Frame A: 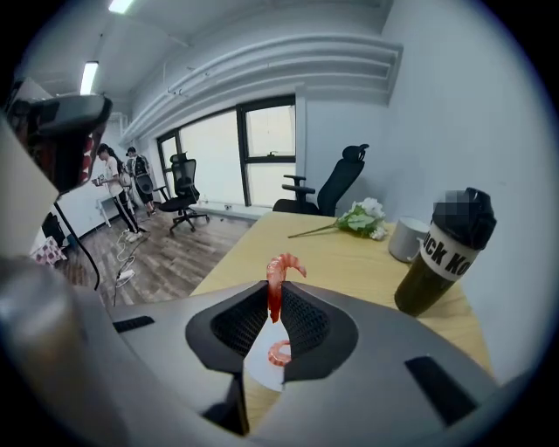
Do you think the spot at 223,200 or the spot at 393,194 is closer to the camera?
spot at 393,194
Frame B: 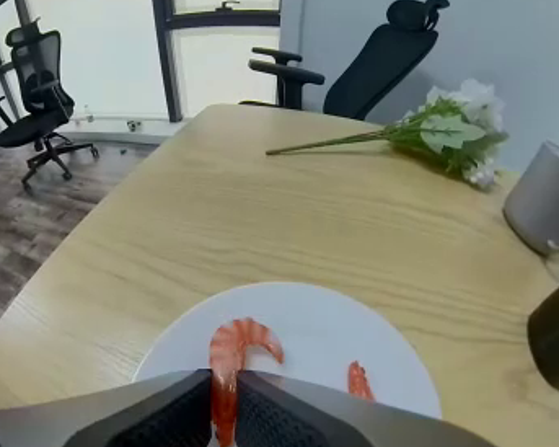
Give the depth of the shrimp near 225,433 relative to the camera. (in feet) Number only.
0.3
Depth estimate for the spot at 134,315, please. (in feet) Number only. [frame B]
0.4
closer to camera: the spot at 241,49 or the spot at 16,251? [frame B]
spot at 16,251
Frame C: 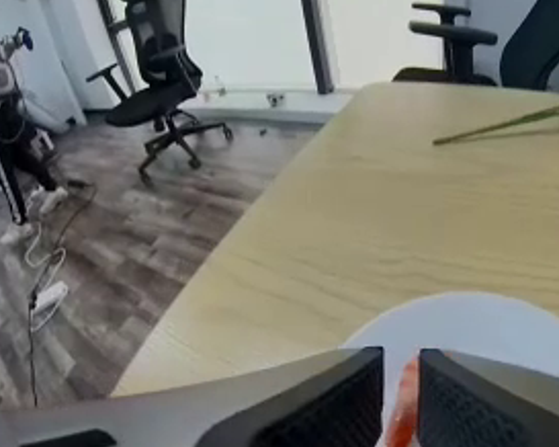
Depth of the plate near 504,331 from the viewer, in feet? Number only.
0.4
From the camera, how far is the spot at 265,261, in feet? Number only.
0.8
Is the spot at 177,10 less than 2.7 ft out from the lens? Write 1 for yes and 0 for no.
0
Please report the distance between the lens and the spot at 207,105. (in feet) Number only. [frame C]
8.6
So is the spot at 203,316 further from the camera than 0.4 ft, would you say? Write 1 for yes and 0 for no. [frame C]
1
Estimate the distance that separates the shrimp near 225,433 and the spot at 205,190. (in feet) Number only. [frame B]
0.6
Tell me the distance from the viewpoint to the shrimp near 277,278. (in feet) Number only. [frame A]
0.4
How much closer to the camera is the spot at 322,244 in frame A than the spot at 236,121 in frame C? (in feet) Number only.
7.1
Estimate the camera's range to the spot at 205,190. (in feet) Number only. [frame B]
0.7
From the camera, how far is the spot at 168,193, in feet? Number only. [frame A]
10.2
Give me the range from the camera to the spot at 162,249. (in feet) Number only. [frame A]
5.0
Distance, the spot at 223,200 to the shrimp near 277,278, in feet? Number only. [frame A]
9.0
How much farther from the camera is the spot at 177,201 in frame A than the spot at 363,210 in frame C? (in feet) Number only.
5.2
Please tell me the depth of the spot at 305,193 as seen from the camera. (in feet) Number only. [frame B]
0.8
